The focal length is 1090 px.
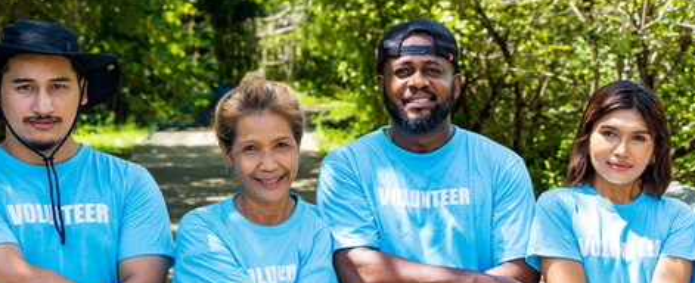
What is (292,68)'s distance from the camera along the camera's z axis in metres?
36.2

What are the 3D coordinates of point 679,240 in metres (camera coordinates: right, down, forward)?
(1.00, 0.30, 3.33)

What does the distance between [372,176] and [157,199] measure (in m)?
0.69

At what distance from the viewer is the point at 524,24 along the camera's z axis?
1003 cm

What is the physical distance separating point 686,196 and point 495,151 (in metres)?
5.46

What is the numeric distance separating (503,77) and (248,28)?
20685 mm

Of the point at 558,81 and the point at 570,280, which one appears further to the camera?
the point at 558,81

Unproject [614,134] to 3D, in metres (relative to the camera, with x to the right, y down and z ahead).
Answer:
(0.82, -0.02, 3.40)

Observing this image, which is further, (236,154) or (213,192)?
(213,192)

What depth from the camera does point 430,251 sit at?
3.39 metres

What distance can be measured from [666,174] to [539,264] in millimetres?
501

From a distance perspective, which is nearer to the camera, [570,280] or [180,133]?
[570,280]

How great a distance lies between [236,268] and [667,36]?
544 cm

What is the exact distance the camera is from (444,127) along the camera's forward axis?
3528mm

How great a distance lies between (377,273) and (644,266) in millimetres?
808

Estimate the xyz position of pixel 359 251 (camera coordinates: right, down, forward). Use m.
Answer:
(0.04, 0.34, 3.36)

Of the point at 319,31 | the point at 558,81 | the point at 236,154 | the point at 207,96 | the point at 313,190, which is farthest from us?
the point at 207,96

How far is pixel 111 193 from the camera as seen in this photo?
3212 mm

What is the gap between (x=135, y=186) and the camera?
10.7ft

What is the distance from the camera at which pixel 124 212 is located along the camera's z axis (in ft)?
10.6

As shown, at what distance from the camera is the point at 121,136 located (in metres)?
23.3

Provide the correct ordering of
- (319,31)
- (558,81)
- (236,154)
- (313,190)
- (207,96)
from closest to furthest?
(236,154), (558,81), (313,190), (319,31), (207,96)

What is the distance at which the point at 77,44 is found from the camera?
3.30 metres
